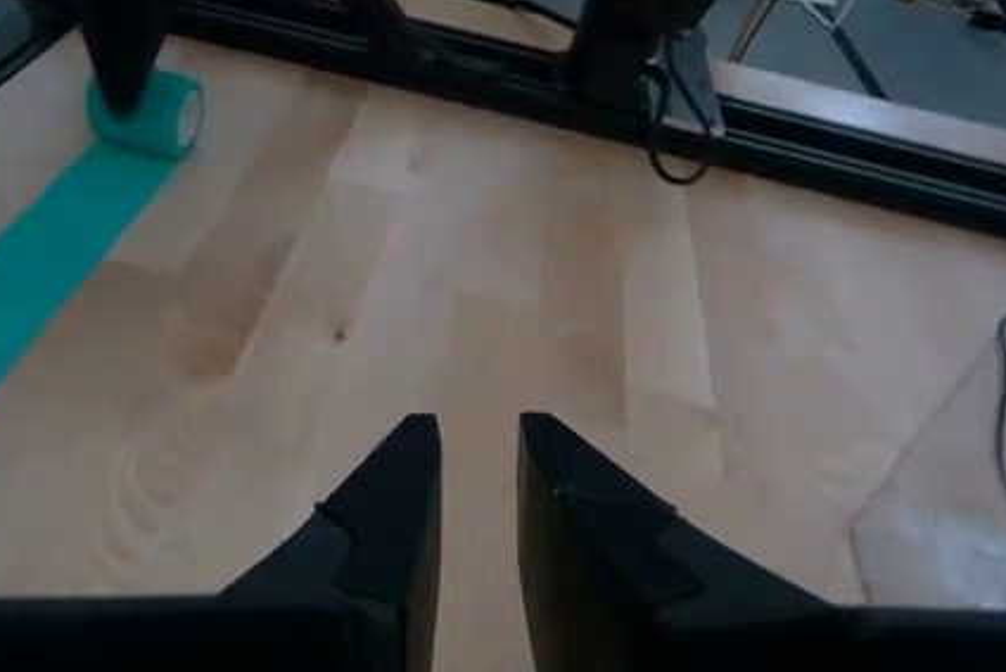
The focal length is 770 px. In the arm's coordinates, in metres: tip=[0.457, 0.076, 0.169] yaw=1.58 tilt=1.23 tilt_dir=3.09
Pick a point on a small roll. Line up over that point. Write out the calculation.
Small roll: pixel (153, 117)
Going straight down, the gripper lands: below the picture
Gap right in the picture ≈ -0.121 m
Gap up in the picture ≈ 0.315 m
Picture right, in the arm's axes = (cos(yaw), sin(yaw)) = (cos(1.58), sin(1.58)) = (-0.009, 1.000)
Picture up, in the arm's axes = (-sin(yaw), cos(yaw)) = (-1.000, -0.009)
Move = gap right × picture right + gap up × picture up = -0.121 × (-0.009, 1.000) + 0.315 × (-1.000, -0.009) = (-0.314, -0.124) m
New position = tip + move = (0.457, 0.076) + (-0.314, -0.124) = (0.143, -0.048) m
Distance to move = √((-0.314)² + (-0.124)²) = 0.338 m
Lined up before moving (within 0.02 m)? 0.338 ≥ 0.02, so no
